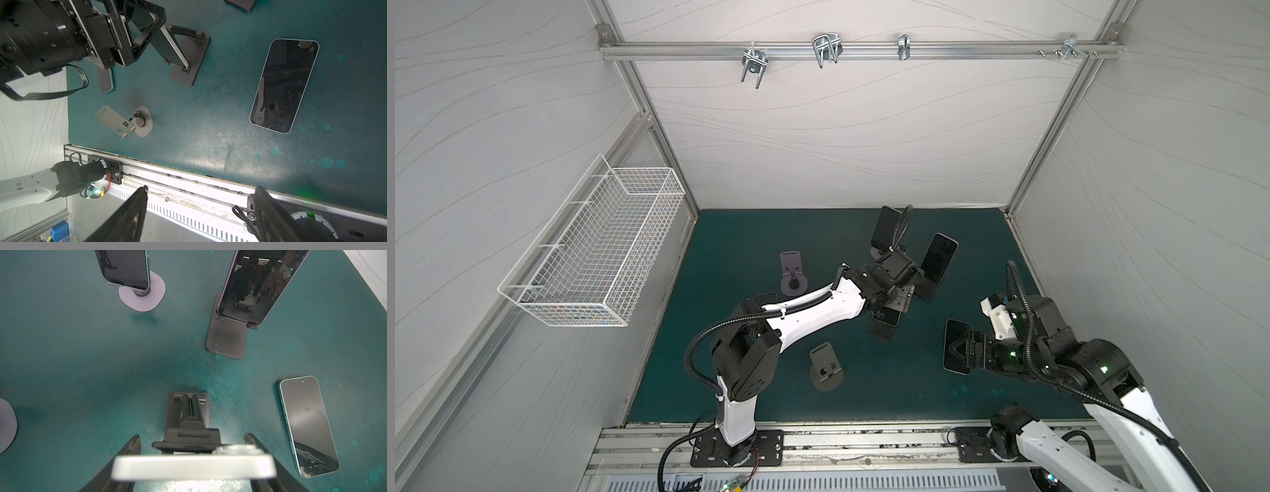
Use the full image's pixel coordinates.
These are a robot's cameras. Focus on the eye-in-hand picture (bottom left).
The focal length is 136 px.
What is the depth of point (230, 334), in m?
0.251
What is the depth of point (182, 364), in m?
0.241
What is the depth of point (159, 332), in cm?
24.9
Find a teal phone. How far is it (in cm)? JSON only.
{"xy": [307, 426], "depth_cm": 22.9}
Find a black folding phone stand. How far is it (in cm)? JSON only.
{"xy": [188, 413], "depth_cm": 15.5}
